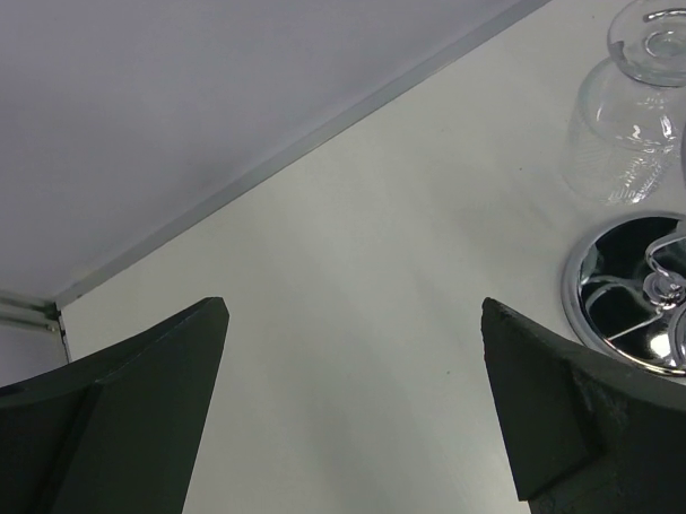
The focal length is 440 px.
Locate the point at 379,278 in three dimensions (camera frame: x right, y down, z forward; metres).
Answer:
(0.037, 0.022, 0.455)

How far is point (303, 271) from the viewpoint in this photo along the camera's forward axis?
48.2cm

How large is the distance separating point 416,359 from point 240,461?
0.662ft

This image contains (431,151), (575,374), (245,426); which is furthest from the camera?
(431,151)

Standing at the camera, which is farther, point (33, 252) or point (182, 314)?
point (33, 252)

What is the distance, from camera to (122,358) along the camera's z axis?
0.095 metres

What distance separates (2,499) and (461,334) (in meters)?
0.388

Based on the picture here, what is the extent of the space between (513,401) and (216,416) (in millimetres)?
405

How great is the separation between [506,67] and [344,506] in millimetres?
484

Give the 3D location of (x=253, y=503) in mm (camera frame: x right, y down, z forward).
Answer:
(-85, 235, 419)

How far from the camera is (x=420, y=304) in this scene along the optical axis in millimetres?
434

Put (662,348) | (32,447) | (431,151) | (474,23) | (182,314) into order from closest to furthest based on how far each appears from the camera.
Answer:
(32,447) < (182,314) < (662,348) < (431,151) < (474,23)

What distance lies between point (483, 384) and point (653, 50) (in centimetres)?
28.7

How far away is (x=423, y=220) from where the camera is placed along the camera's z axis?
0.461 m

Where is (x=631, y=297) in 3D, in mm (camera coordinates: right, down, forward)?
(242, 34, 366)

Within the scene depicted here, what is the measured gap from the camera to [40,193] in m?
0.450

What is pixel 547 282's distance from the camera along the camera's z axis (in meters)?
0.406

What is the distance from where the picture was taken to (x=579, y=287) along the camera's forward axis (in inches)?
15.05

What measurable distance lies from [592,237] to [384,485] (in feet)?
0.950

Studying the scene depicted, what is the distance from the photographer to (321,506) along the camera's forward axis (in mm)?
401

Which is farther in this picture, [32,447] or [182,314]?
[182,314]

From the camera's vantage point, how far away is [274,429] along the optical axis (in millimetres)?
436
